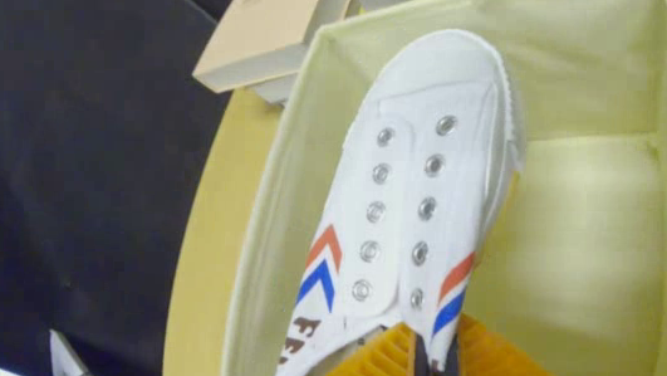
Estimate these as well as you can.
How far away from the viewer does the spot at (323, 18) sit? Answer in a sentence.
That's 12.8 inches.

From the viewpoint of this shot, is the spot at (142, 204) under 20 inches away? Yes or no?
no

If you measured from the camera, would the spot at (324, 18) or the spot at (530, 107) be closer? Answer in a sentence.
The spot at (530, 107) is closer.

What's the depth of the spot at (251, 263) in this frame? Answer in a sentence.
That's 7.1 inches.

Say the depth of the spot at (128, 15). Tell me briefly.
25.8 inches, roughly.

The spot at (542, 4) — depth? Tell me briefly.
Looks like 6.0 inches.

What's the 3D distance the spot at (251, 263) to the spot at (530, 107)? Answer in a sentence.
I'd say 7.9 inches.

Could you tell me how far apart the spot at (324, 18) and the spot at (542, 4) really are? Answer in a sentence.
My estimate is 8.5 inches.

